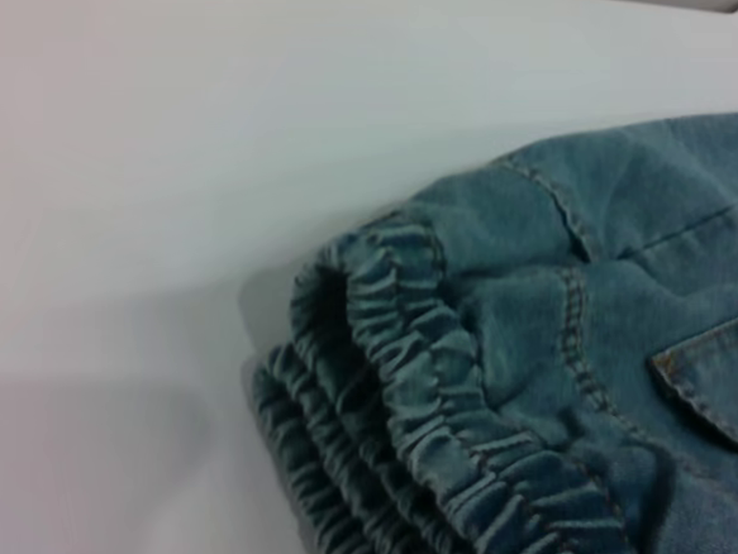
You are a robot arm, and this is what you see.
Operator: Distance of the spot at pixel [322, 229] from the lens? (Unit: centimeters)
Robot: 27.8 centimeters
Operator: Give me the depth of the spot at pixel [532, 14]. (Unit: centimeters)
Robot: 41.9 centimeters
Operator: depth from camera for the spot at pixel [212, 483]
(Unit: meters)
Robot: 0.216 meters
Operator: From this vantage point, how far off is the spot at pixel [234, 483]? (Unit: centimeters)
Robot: 21.8 centimeters
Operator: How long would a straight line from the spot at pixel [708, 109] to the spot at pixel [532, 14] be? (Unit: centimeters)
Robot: 11.5 centimeters
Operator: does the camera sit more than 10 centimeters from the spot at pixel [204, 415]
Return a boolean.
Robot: true
